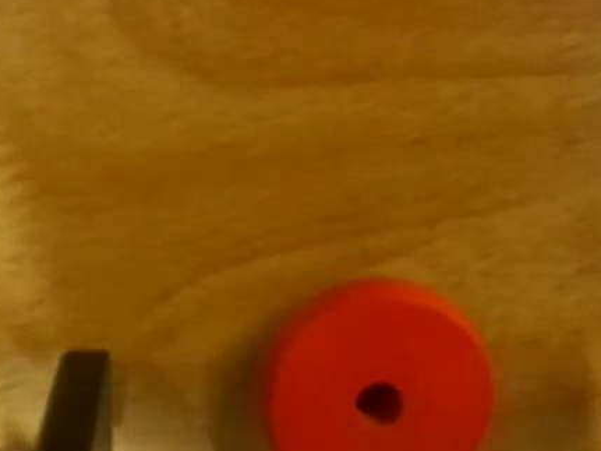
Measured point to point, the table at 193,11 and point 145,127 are 2 cm apart.
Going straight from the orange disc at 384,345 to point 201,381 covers 3 cm.
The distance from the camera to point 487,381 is 16 cm.
